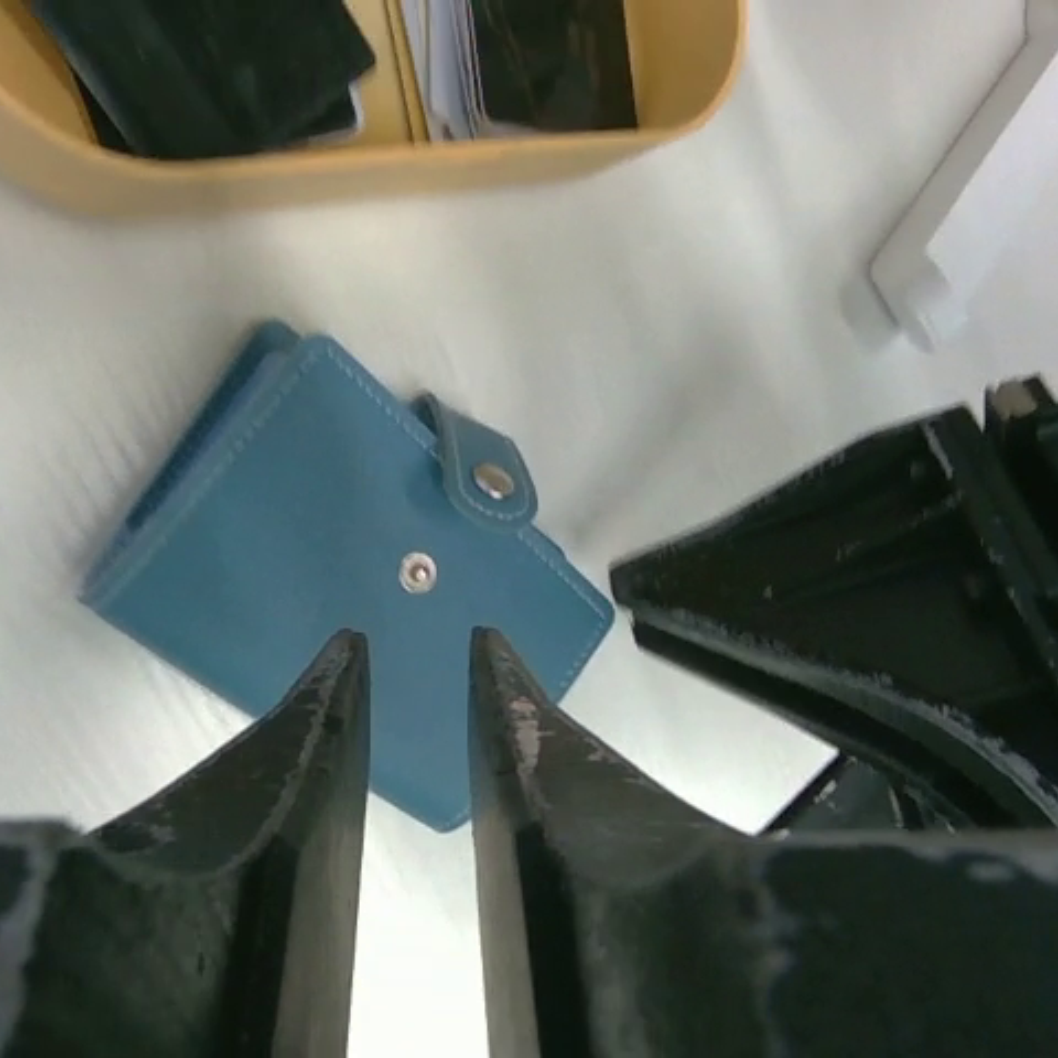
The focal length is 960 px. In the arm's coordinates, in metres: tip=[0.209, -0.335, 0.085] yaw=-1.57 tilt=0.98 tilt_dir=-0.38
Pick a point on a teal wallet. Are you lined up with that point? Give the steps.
Teal wallet: pixel (333, 512)
Going straight down, the gripper lands at: (276, 620)
Error right in the picture ≈ 0.012 m
Error up in the picture ≈ 0.023 m
Picture right, in the arm's axes = (cos(yaw), sin(yaw)) = (cos(-1.57), sin(-1.57)) = (0.001, -1.000)
Picture up, in the arm's axes = (-sin(yaw), cos(yaw)) = (1.000, 0.001)
Move = error right * picture right + error up * picture up = 0.012 * (0.001, -1.000) + 0.023 * (1.000, 0.001) = (0.023, -0.012) m
New position = tip + move = (0.209, -0.335) + (0.023, -0.012) = (0.232, -0.347) m
Length of the move = sqrt(0.023^2 + (-0.012)^2) = 0.026 m
Lined up (within 0.02 m)? 0.026 >= 0.02, so no
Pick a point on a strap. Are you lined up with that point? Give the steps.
Strap: pixel (481, 463)
Going straight down, the gripper lands at: (276, 620)
Error right in the picture ≈ 0.047 m
Error up in the picture ≈ 0.034 m
Picture right, in the arm's axes = (cos(yaw), sin(yaw)) = (cos(-1.57), sin(-1.57)) = (0.001, -1.000)
Picture up, in the arm's axes = (-sin(yaw), cos(yaw)) = (1.000, 0.001)
Move = error right * picture right + error up * picture up = 0.047 * (0.001, -1.000) + 0.034 * (1.000, 0.001) = (0.034, -0.047) m
New position = tip + move = (0.209, -0.335) + (0.034, -0.047) = (0.243, -0.382) m
Length of the move = sqrt(0.034^2 + (-0.047)^2) = 0.058 m
Lined up (within 0.02 m)? 0.058 >= 0.02, so no
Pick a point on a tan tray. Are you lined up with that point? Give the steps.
Tan tray: pixel (684, 60)
Going straight down, the gripper lands at: (276, 620)
Error right in the picture ≈ 0.102 m
Error up in the picture ≈ 0.137 m
Picture right, in the arm's axes = (cos(yaw), sin(yaw)) = (cos(-1.57), sin(-1.57)) = (0.001, -1.000)
Picture up, in the arm's axes = (-sin(yaw), cos(yaw)) = (1.000, 0.001)
Move = error right * picture right + error up * picture up = 0.102 * (0.001, -1.000) + 0.137 * (1.000, 0.001) = (0.137, -0.102) m
New position = tip + move = (0.209, -0.335) + (0.137, -0.102) = (0.346, -0.437) m
Length of the move = sqrt(0.137^2 + (-0.102)^2) = 0.171 m
Lined up (within 0.02 m)? 0.171 >= 0.02, so no
